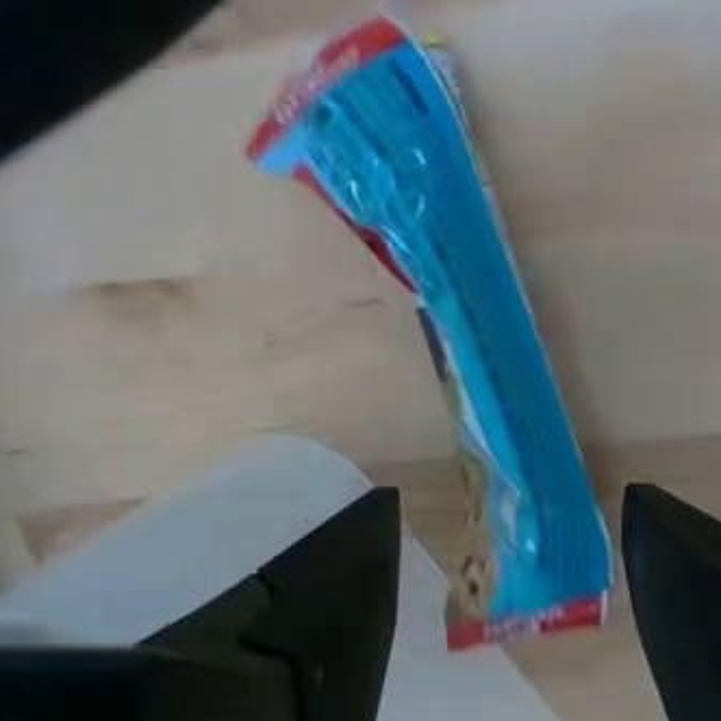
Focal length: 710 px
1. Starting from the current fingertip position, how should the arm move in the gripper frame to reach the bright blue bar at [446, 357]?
You'd move 1.1 centimeters to the left, 1.7 centimeters up and 3.2 centimeters forward.
